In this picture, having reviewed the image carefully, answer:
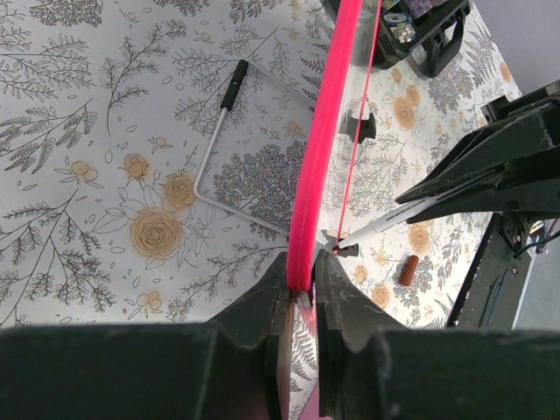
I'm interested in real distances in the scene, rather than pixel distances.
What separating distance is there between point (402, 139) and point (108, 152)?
1.179 feet

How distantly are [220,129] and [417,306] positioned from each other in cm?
31.6

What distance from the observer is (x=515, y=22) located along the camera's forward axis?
2.364 ft

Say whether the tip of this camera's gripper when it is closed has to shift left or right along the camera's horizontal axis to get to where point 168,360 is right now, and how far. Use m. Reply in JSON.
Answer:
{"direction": "left", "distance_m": 0.021}

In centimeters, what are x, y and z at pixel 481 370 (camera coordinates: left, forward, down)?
(-1.7, 3.0, 1.4)

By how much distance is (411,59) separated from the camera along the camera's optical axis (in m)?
0.536

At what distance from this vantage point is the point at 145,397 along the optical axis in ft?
0.102

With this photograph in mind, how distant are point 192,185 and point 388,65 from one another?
0.989 feet

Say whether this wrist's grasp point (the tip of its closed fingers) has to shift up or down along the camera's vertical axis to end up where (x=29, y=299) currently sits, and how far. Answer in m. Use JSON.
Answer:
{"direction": "down", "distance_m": 0.038}

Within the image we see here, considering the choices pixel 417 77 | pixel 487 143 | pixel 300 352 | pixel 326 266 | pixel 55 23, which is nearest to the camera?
pixel 326 266

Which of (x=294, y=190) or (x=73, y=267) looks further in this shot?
(x=294, y=190)

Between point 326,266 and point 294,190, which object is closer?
point 326,266

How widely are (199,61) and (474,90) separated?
501 millimetres

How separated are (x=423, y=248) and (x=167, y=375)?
0.491 metres

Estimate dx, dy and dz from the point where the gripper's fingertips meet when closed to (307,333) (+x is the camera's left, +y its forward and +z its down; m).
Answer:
(-0.016, 0.215, 0.100)

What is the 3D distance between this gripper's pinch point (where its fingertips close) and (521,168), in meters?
0.166

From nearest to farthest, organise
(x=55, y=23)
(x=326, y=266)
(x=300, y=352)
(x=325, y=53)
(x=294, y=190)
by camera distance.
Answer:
(x=326, y=266) → (x=55, y=23) → (x=300, y=352) → (x=294, y=190) → (x=325, y=53)

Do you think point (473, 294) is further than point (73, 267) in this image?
Yes

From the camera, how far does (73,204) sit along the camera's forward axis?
28.0cm

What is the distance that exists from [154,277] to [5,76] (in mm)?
172

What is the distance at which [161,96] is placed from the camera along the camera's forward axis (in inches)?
12.93

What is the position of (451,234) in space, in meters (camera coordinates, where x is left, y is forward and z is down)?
(-0.244, 0.515, 0.034)

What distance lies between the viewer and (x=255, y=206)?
0.357 metres

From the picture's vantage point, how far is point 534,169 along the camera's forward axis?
215mm

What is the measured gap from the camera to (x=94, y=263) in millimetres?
280

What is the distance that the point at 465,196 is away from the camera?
0.239 m

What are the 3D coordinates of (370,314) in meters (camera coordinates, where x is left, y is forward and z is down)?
(-0.020, 0.081, 0.023)
